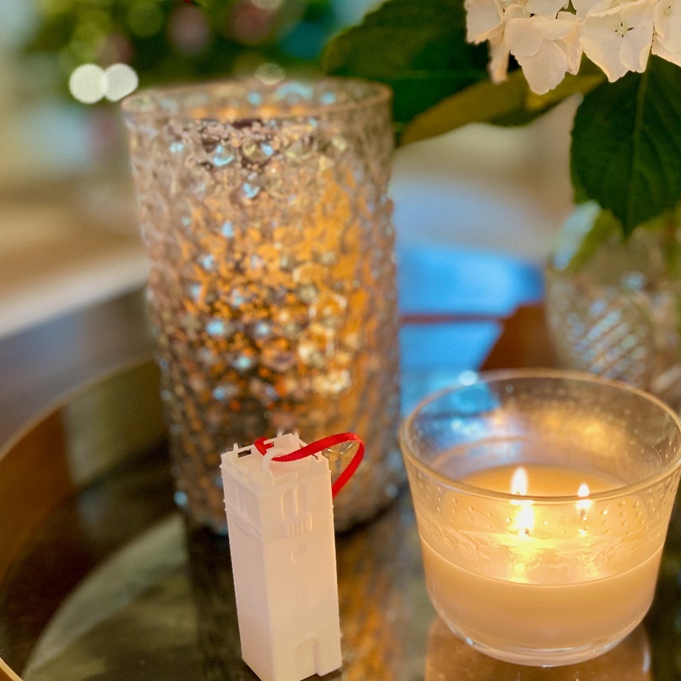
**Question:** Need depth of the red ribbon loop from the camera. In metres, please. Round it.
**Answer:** 0.48 m.

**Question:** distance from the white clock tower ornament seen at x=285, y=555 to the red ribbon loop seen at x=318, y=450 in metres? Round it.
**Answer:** 0.04 m.

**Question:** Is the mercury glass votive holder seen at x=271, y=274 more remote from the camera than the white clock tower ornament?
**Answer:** Yes.

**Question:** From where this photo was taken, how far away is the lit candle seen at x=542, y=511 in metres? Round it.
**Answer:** 0.49 m.

